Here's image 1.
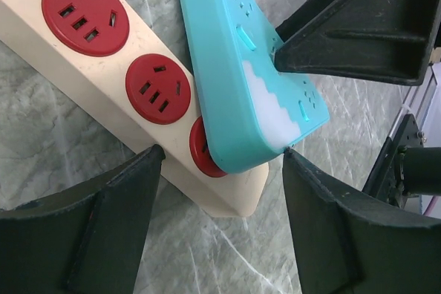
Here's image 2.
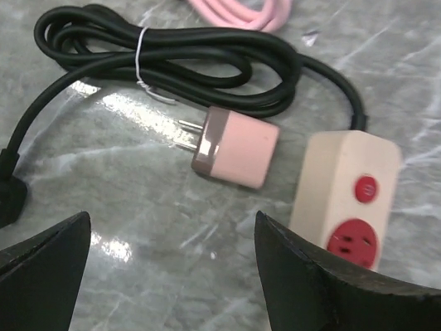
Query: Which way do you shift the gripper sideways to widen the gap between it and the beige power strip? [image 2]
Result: left
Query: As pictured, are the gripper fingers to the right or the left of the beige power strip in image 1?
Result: right
